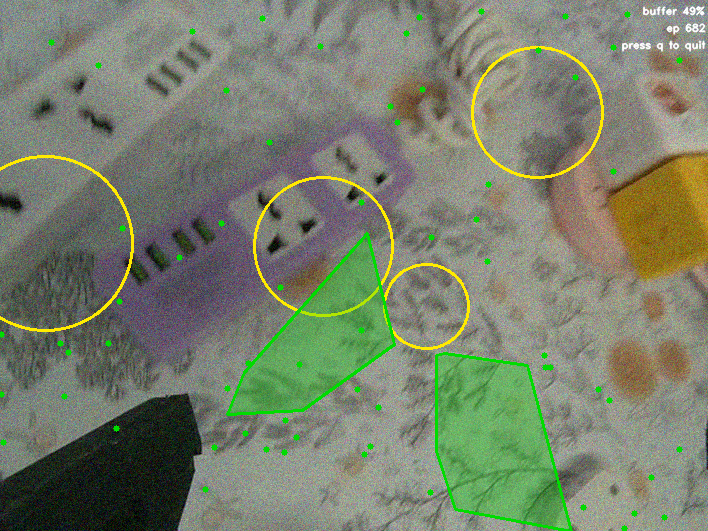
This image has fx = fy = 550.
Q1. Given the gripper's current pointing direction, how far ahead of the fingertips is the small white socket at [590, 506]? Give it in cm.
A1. 12.8 cm

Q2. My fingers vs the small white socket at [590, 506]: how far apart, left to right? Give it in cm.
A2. Right by 7.7 cm

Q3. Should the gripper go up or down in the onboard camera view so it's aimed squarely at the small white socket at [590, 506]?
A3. Down

